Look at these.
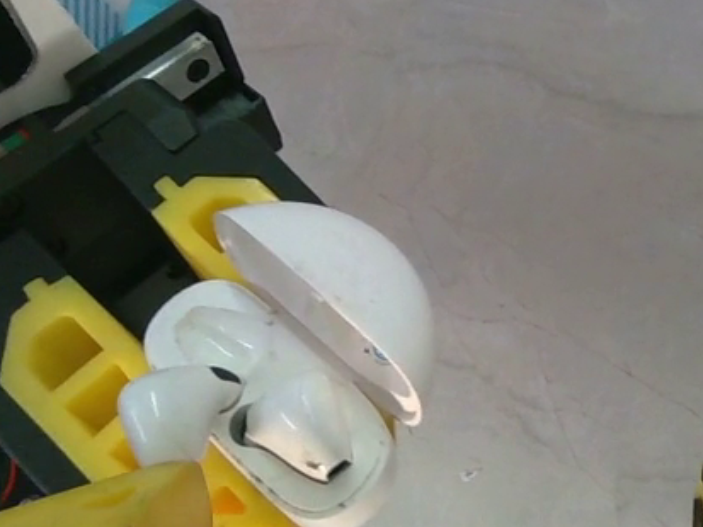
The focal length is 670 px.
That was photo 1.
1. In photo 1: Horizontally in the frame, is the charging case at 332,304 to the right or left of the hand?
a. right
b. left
b
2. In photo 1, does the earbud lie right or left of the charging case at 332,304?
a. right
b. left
b
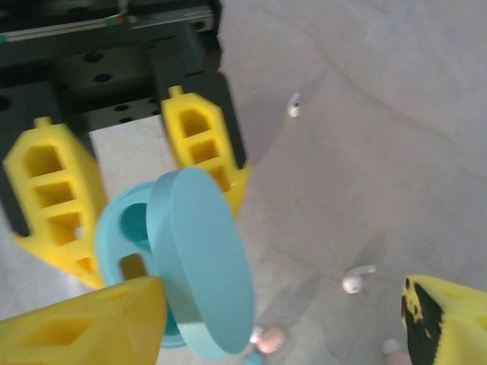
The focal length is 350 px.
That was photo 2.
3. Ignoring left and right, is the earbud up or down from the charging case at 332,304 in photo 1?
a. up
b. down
b
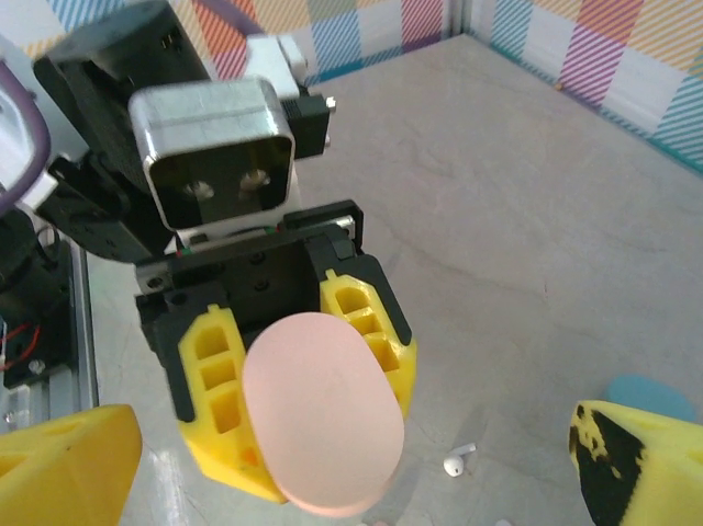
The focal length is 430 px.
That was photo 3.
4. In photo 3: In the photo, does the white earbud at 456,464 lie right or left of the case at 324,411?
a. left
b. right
b
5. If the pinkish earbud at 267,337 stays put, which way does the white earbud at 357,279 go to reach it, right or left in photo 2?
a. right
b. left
b
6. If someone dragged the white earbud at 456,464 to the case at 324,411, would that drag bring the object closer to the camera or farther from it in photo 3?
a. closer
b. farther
a
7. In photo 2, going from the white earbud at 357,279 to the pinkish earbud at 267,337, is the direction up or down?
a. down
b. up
a
